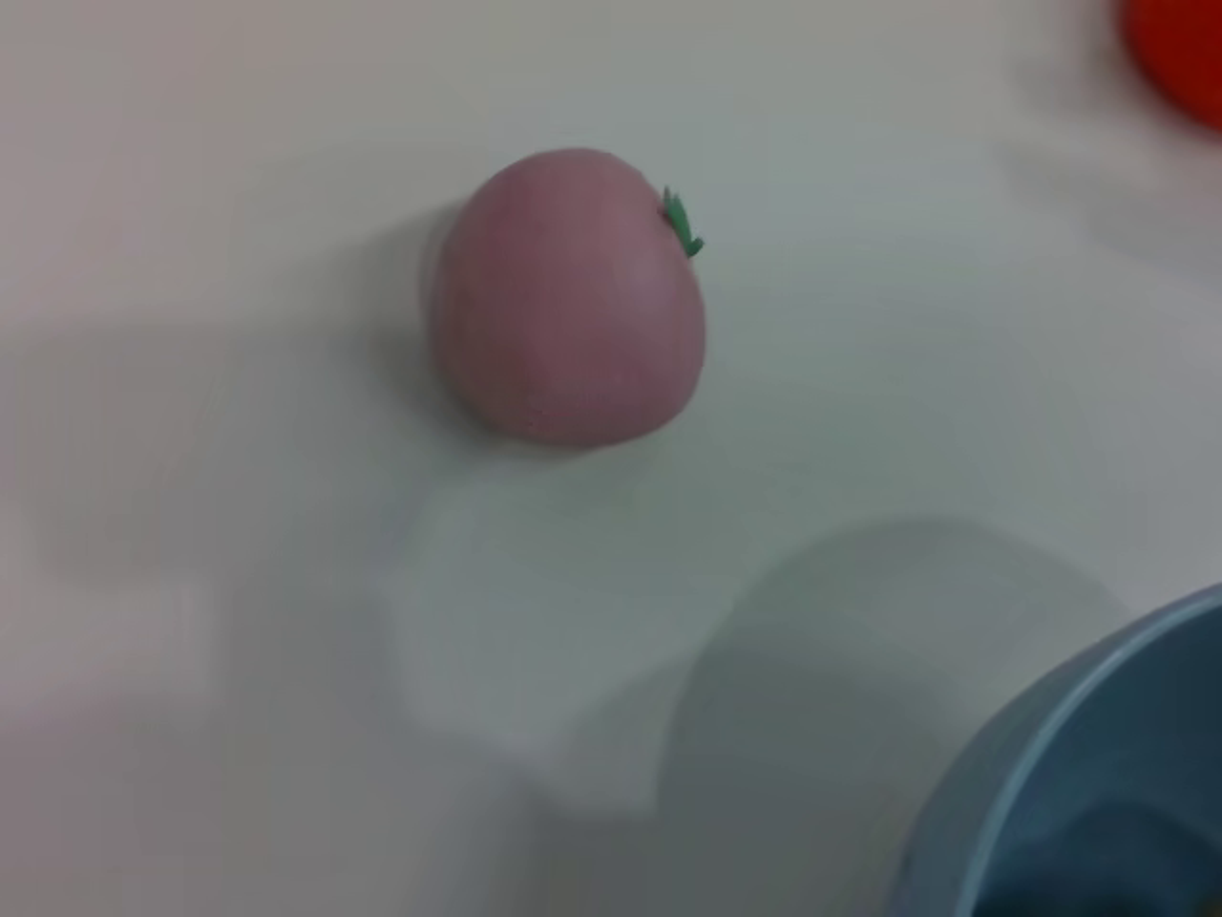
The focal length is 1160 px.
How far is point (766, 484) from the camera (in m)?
0.271
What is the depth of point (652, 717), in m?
0.244
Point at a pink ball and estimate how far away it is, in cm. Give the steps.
Position in the image: (566, 323)
Edges: (568, 149), (568, 444)
Size in pixels = 444 - 149 = 295 px
Real size ≈ 6.0 cm
Distance from the camera = focal length * real size / size in pixels = 1160 * 6.0 / 295 = 23.6 cm
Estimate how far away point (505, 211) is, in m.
0.227
